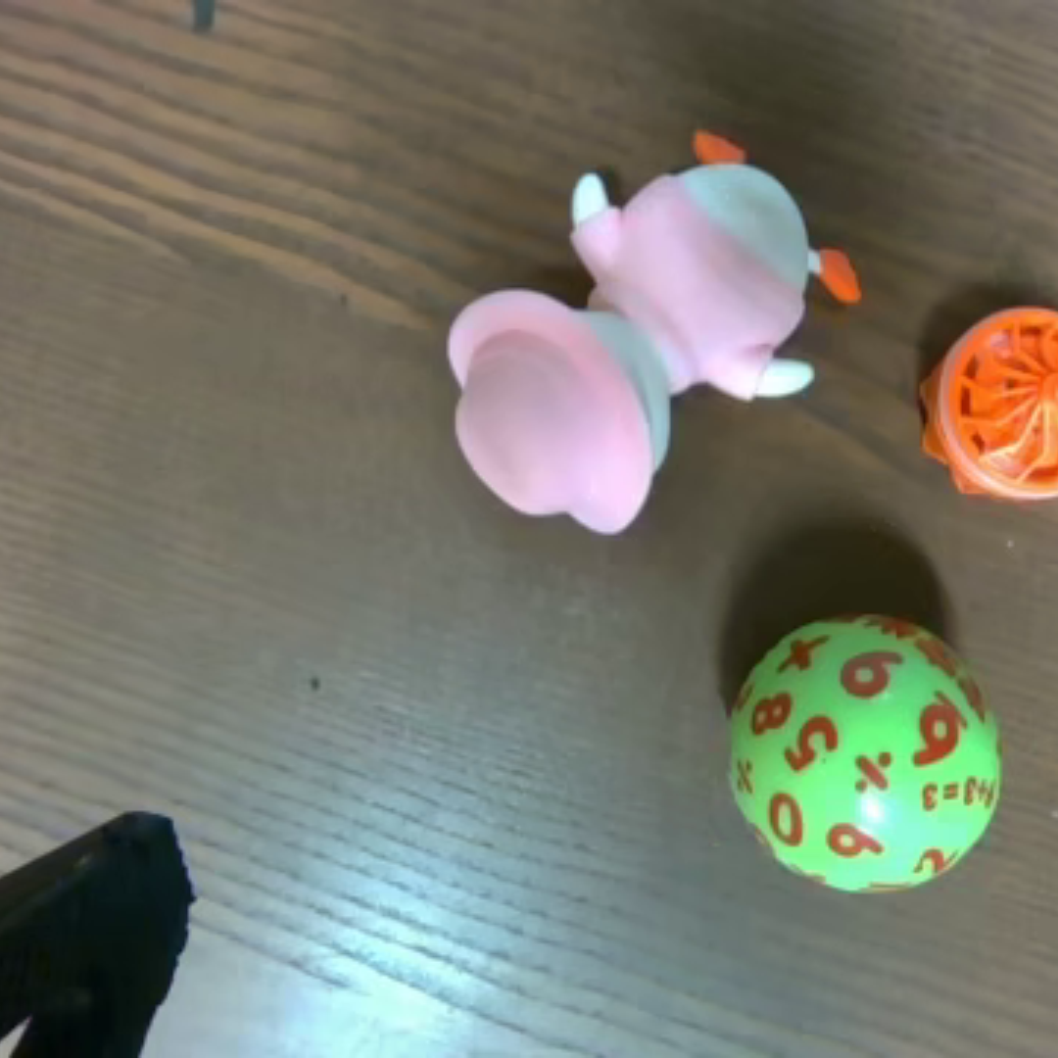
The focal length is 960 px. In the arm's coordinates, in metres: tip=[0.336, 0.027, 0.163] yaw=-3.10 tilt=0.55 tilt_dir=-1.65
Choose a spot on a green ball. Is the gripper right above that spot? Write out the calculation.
Green ball: at (865, 730)
Where the gripper would land: (566, 704)
Offset right in the picture ~ 0.063 m
Offset up in the picture ~ 0.000 m
Picture right, in the arm's axes = (cos(yaw), sin(yaw)) = (cos(-3.10), sin(-3.10)) = (-0.999, -0.042)
Picture up, in the arm's axes = (-sin(yaw), cos(yaw)) = (0.042, -0.999)
Move = offset right * picture right + offset up * picture up = 0.063 * (-0.999, -0.042) + 0.000 * (0.042, -0.999) = (-0.063, -0.003) m
Target = tip + move = (0.336, 0.027) + (-0.063, -0.003) = (0.273, 0.024) m
Distance to move = sqrt((-0.063)**2 + (-0.003)**2) = 0.063 m
Lined up (within 0.02 m)? 0.063 >= 0.02, so no
